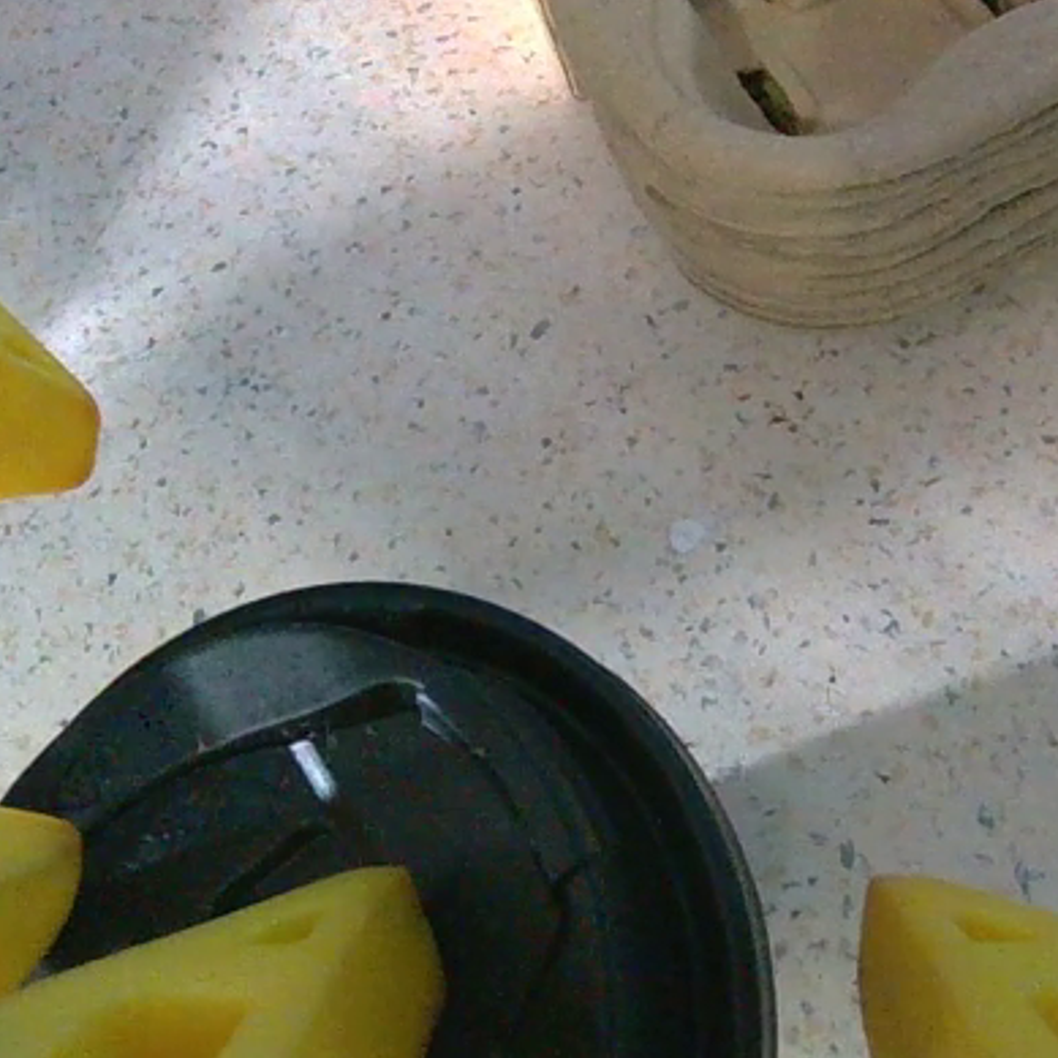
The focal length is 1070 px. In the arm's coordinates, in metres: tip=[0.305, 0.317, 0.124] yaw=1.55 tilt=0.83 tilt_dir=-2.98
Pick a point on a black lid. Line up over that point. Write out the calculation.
Black lid: at (325, 730)
Where the gripper would land: (637, 931)
Gap right in the image ≈ -0.029 m
Gap up in the image ≈ 0.018 m
Image right, in the arm's axes = (cos(yaw), sin(yaw)) = (cos(1.55), sin(1.55)) = (0.021, 1.000)
Image up, in the arm's axes = (-sin(yaw), cos(yaw)) = (-1.000, 0.021)
Move = gap right × image right + gap up × image up = -0.029 × (0.021, 1.000) + 0.018 × (-1.000, 0.021) = (-0.019, -0.029) m
Goal = tip + move = (0.305, 0.317) + (-0.019, -0.029) = (0.286, 0.288) m
Distance to move = √((-0.019)² + (-0.029)²) = 0.035 m
Lined up to begin with (within 0.02 m)? 0.035 ≥ 0.02, so no
